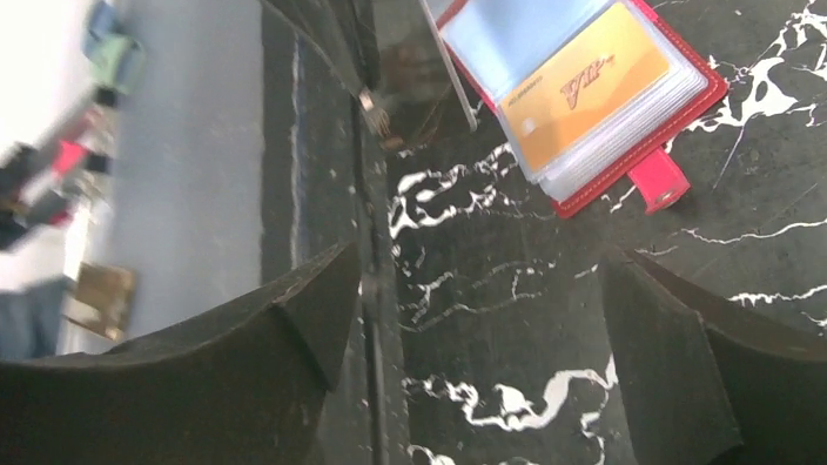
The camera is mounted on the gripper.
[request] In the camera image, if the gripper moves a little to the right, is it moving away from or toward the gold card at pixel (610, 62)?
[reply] toward
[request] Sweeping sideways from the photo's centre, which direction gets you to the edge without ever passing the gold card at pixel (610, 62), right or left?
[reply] left
